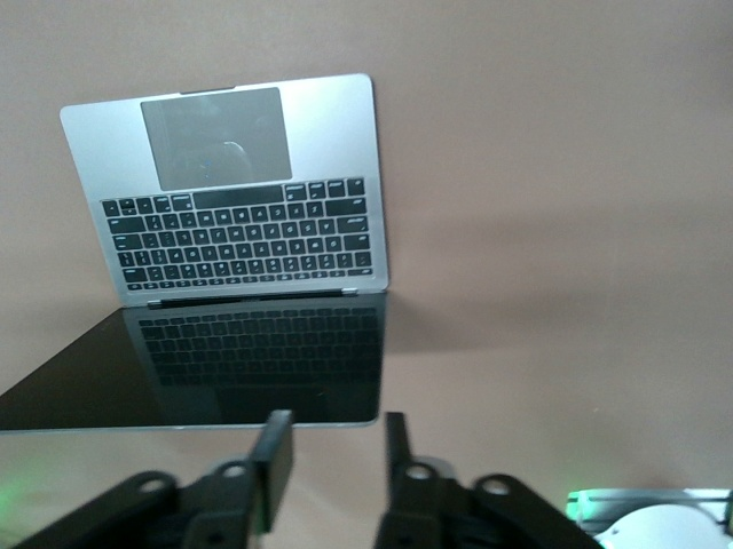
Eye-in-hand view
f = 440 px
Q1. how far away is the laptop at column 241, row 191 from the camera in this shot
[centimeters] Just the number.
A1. 44.3

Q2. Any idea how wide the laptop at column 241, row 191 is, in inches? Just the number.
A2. 8.2

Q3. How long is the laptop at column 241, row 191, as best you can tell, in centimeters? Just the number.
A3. 30.4

